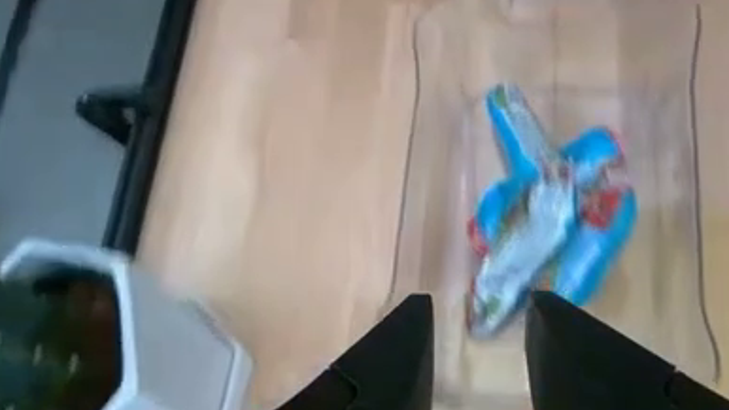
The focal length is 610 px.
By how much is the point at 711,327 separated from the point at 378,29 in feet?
1.146

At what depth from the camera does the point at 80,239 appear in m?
1.654

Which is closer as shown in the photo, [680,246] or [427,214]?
[680,246]

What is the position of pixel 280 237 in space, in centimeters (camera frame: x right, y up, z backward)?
(-6.5, -2.6, -48.7)

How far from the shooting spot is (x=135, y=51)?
1.853 metres

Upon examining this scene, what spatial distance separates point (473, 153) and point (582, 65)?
0.363 feet

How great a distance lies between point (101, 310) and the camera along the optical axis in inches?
14.36

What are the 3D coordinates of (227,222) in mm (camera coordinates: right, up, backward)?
(-111, -14, -506)

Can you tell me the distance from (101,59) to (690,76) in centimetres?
180.7

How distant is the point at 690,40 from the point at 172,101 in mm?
439

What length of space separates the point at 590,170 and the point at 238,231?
27.4cm

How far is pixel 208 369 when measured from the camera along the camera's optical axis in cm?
40.9

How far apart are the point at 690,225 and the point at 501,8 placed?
0.762 ft

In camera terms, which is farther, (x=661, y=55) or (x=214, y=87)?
(x=214, y=87)

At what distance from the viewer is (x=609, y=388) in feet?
0.220

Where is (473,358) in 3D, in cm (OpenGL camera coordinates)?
(7.4, -10.4, -40.9)

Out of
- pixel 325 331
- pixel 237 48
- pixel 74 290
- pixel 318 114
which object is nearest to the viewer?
pixel 74 290

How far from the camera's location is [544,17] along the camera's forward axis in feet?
1.605

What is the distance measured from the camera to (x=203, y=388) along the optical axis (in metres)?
0.400

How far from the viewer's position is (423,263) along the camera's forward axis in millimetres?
444

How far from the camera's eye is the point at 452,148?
471mm

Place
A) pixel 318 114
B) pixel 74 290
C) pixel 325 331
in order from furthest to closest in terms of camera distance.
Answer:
1. pixel 318 114
2. pixel 325 331
3. pixel 74 290
